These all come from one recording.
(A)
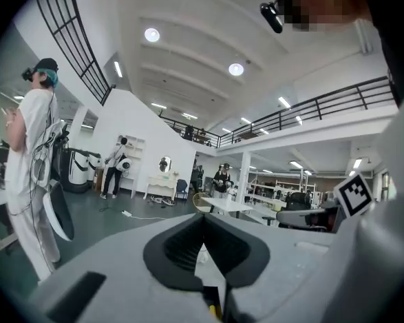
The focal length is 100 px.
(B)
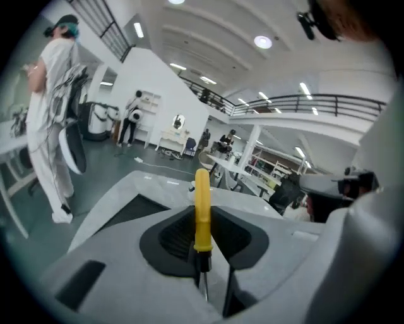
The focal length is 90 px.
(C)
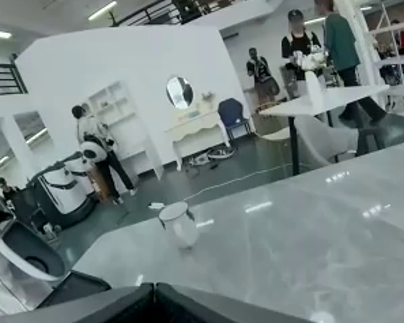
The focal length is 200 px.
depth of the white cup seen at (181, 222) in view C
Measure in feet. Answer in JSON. {"value_ft": 1.4}
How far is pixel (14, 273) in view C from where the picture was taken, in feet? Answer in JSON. {"value_ft": 2.4}
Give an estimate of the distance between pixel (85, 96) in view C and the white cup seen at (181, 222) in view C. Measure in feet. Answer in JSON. {"value_ft": 12.9}
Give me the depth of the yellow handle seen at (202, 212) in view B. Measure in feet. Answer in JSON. {"value_ft": 0.3}
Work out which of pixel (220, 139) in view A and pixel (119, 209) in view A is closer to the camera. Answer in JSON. {"value": "pixel (119, 209) in view A"}
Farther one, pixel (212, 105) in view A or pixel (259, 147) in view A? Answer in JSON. {"value": "pixel (212, 105) in view A"}
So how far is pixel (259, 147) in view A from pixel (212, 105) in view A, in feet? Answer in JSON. {"value_ft": 15.8}
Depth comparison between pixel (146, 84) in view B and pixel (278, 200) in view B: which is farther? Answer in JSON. {"value": "pixel (146, 84) in view B"}
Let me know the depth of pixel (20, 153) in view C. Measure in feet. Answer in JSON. {"value_ft": 9.3}
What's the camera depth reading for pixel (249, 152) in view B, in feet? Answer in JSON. {"value_ft": 12.0}
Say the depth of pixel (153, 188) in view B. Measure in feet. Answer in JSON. {"value_ft": 1.5}
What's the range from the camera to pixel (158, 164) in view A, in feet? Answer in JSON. {"value_ft": 11.5}
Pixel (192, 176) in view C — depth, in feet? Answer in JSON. {"value_ft": 10.3}
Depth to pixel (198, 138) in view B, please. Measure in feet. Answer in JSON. {"value_ft": 13.0}
